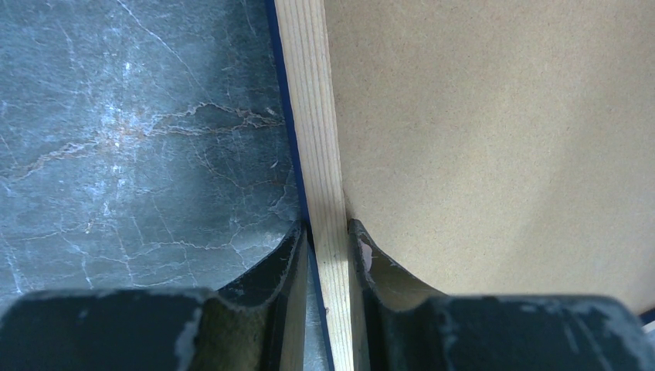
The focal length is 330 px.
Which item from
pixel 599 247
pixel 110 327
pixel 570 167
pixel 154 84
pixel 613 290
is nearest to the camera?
pixel 110 327

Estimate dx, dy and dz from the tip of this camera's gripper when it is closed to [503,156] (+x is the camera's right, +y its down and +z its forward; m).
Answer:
(0.087, -0.034, 0.016)

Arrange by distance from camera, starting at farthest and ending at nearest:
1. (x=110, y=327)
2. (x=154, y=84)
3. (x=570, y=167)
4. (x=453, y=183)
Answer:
(x=570, y=167), (x=453, y=183), (x=154, y=84), (x=110, y=327)

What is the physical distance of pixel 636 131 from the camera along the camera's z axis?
0.629 ft

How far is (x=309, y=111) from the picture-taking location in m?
0.118

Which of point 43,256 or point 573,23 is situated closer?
point 43,256

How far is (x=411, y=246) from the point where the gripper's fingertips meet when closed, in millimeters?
48

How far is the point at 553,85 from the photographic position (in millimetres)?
157

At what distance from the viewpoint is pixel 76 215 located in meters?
0.118

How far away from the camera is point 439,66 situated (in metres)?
0.133

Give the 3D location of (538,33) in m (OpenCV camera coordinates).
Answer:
(0.089, -0.066, 0.142)

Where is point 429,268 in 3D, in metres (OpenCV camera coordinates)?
(0.052, 0.045, 0.182)

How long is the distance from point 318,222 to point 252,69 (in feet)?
0.208

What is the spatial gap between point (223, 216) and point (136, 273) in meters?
0.042

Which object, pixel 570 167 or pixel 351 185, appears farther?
pixel 570 167

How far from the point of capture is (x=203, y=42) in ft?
0.359

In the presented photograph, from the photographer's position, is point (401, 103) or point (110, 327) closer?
point (110, 327)

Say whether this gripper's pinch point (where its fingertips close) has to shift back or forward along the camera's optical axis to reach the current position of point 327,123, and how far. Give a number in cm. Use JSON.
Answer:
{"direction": "back", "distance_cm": 2.8}

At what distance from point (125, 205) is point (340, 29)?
10.1 centimetres

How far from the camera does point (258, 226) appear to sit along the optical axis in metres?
0.145

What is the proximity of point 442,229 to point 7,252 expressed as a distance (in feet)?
0.591

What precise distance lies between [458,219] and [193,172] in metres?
0.129

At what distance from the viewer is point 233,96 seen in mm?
119

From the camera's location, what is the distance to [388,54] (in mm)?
125

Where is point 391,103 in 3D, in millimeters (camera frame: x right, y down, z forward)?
(24, -33, 134)

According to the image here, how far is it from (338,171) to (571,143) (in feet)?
0.447

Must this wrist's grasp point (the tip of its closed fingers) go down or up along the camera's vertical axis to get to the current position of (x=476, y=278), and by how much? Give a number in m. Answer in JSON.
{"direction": "down", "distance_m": 0.036}
